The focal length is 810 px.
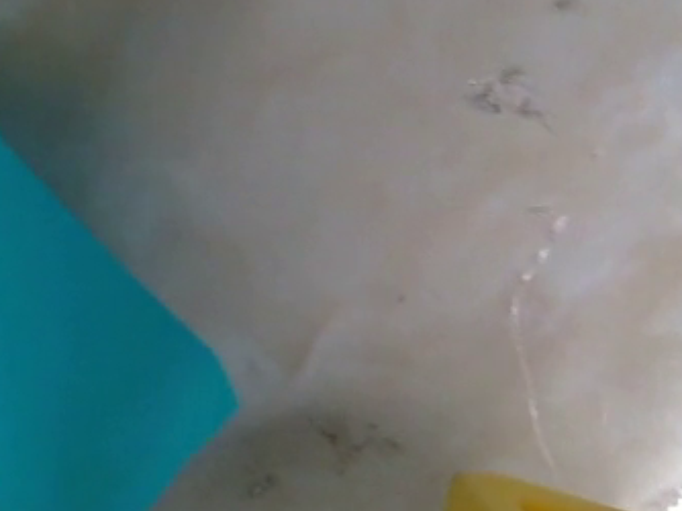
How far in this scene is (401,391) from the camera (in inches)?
4.88

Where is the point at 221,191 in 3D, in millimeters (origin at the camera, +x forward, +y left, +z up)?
(126, 19, 10)

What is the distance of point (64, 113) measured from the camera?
12.9 centimetres

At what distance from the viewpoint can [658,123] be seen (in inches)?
4.76

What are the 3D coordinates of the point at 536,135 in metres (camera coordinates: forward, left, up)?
(0.122, -0.028, 0.018)

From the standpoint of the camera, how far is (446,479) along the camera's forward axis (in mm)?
124

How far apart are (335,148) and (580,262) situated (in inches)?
1.53

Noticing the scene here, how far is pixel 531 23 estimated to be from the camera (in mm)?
122

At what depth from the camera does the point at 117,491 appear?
115 millimetres

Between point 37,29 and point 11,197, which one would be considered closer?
point 11,197

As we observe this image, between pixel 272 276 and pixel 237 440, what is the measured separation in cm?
2.6

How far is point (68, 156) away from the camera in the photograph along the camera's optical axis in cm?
12.8

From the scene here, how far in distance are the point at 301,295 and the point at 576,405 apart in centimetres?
4.2

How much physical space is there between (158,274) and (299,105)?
0.035m

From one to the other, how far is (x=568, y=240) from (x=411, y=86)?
3.2 centimetres

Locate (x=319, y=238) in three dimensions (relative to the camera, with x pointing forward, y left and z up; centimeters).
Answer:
(12.5, 0.4, 0.3)

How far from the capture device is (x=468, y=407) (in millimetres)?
123

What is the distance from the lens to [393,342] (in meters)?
0.124
